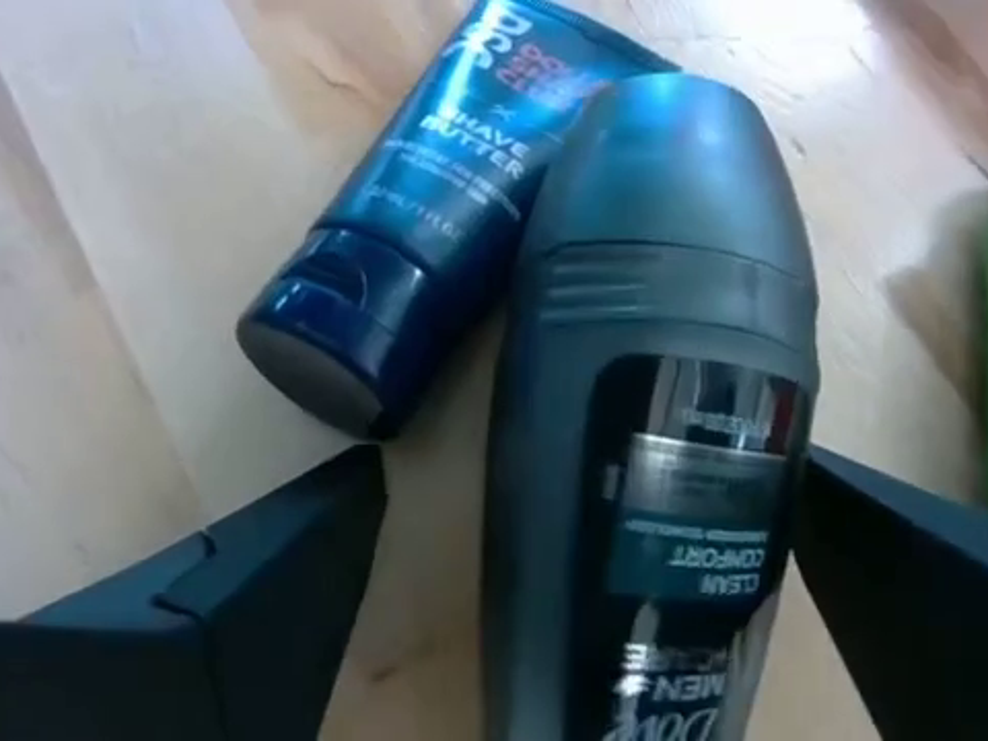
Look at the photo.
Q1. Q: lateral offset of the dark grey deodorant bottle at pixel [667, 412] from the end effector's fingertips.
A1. About 0.5 cm to the right.

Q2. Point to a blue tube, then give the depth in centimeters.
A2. [429, 206], 9.9 cm

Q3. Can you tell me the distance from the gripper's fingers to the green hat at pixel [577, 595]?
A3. I don't see any green hat in this image.

